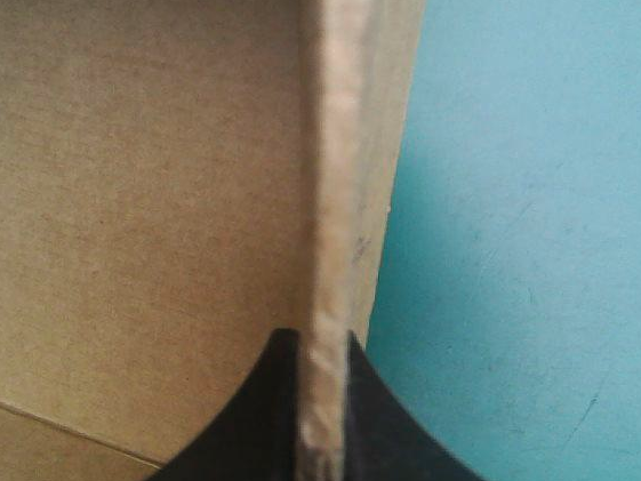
Q: Tell me how far into the scene the spot at pixel 406,425 sits, measured from the camera.
A: approximately 8.4 cm
Q: What's the 3D distance the spot at pixel 406,425 to the spot at pixel 464,192?
A: approximately 22.4 cm
Q: Checking: how far is the spot at pixel 515,246 from the spot at pixel 351,397?
A: approximately 21.8 cm
Q: Check the photo: how much farther is the spot at pixel 605,248 than the spot at pixel 351,397?
A: approximately 18.8 cm
